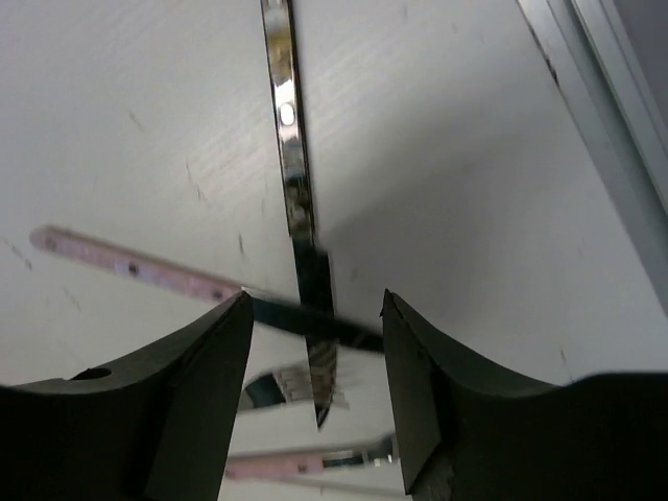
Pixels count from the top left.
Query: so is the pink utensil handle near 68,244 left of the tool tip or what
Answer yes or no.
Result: yes
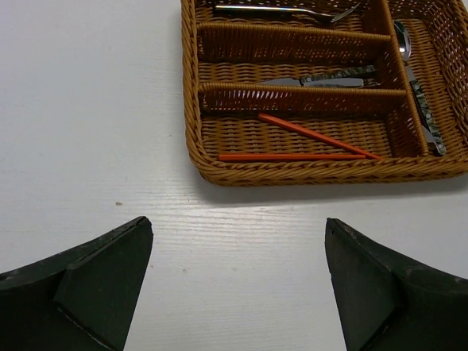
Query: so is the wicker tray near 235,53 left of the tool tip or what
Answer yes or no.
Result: yes
